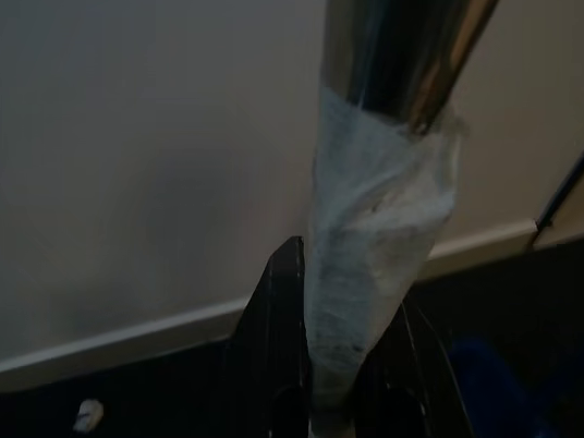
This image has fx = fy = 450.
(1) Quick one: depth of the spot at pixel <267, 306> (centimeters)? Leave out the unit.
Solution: 7
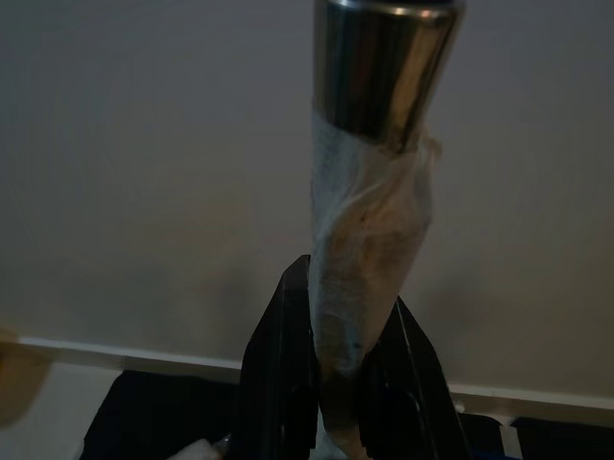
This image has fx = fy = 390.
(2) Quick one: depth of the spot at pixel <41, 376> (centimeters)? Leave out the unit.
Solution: 88
